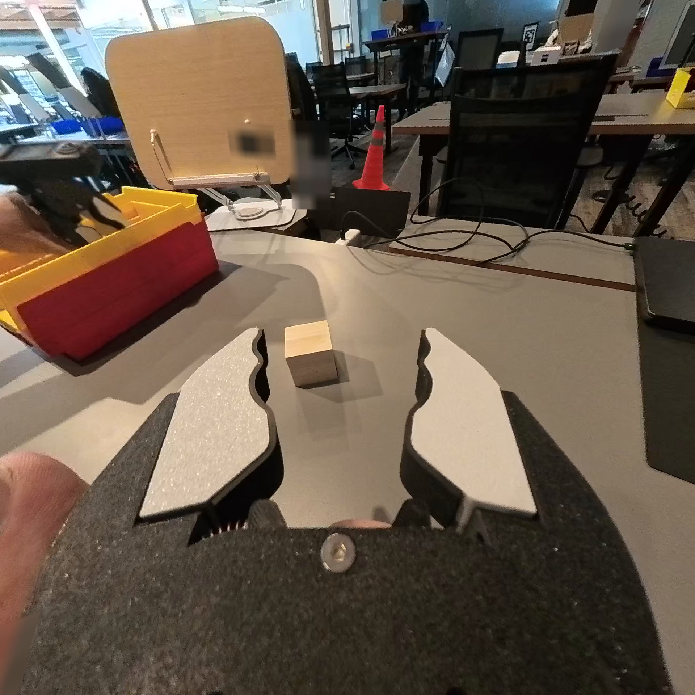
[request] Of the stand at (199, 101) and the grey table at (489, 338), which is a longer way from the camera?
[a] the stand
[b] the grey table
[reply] [a] the stand
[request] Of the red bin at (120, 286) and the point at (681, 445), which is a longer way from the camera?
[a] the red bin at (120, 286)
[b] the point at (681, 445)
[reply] [a] the red bin at (120, 286)
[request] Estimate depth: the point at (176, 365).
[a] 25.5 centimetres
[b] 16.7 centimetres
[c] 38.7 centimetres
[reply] [c] 38.7 centimetres
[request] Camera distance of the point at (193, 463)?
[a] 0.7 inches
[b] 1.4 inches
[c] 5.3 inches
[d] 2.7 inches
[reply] [d] 2.7 inches
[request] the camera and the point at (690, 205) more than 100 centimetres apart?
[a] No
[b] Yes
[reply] [b] Yes
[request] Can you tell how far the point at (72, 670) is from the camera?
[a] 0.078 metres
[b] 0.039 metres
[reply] [b] 0.039 metres
